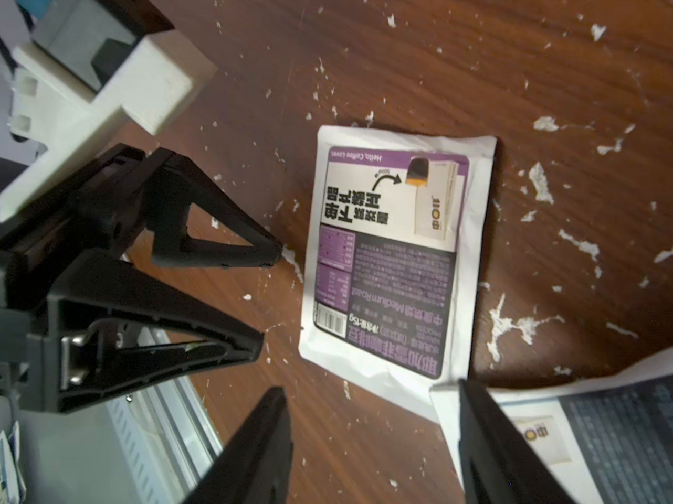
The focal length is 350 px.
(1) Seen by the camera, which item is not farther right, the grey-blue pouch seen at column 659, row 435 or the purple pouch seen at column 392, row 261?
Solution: The purple pouch.
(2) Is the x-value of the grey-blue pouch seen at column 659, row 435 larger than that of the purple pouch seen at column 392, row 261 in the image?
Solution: Yes.
